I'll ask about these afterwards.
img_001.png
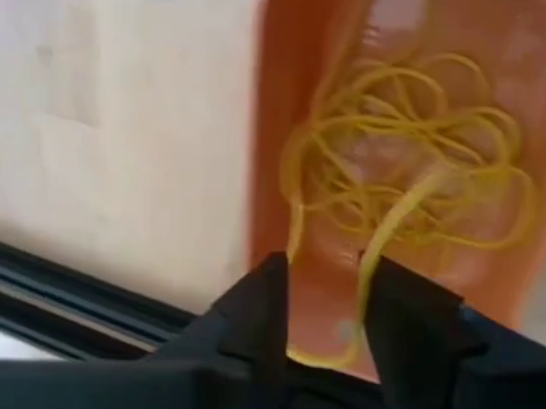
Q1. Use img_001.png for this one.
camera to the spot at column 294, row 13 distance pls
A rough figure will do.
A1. 5 inches.

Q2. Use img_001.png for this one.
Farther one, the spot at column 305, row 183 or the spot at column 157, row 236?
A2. The spot at column 157, row 236.

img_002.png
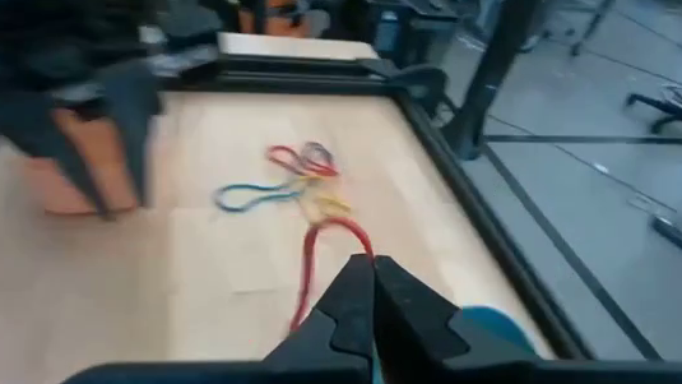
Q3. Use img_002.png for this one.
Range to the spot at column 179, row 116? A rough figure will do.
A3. 19 inches.

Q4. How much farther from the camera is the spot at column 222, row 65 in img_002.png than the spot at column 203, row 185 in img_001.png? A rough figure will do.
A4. 2 inches.

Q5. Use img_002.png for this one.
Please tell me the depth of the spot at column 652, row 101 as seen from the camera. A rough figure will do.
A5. 128 inches.

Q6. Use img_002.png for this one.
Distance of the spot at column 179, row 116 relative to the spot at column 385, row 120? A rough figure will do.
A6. 10 inches.

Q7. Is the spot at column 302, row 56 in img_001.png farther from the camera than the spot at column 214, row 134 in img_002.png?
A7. No.

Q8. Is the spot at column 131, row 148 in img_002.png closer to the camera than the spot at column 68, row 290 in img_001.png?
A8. Yes.

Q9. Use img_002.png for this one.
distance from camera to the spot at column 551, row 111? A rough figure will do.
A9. 115 inches.

